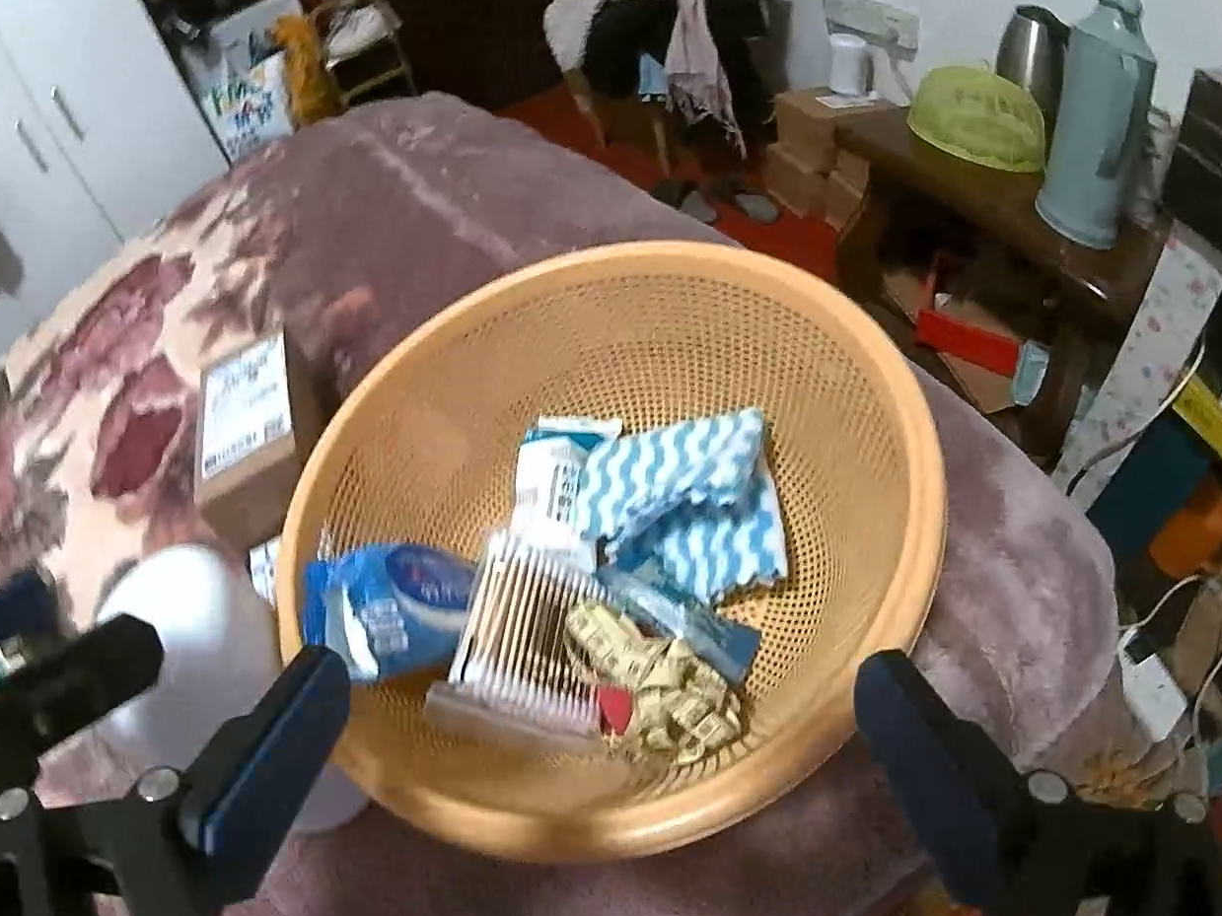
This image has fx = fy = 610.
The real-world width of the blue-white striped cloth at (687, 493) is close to 9.3 cm.
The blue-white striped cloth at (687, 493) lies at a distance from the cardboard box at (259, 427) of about 28.8 cm.
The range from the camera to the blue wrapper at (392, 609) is 22.3 cm.
